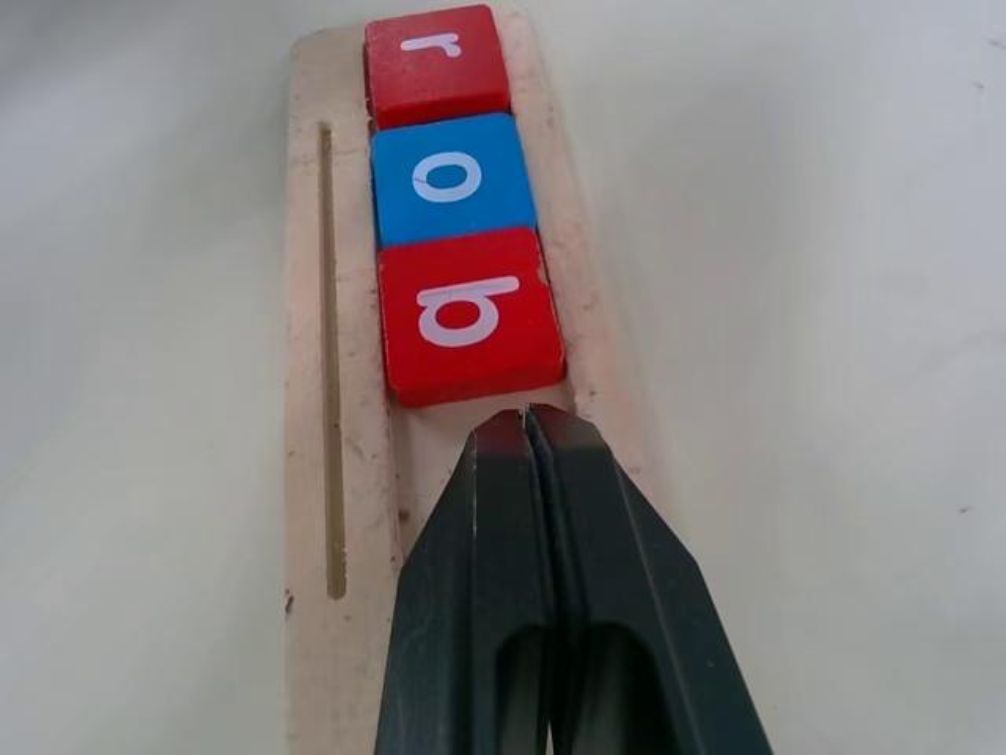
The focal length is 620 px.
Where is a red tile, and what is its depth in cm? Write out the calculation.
Pixel: (466, 299)
Endpoints: (384, 330), (552, 303)
Size in the image = sqrt((552 - 384)^2 + (330 - 303)^2) = 170 px
True size ≈ 2.9 cm
Distance from the camera = focal length * true size / size in the image = 620 * 2.9 / 170 = 10.6 cm
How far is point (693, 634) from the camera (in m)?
0.058
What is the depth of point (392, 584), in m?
0.094
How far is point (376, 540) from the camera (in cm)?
9.7
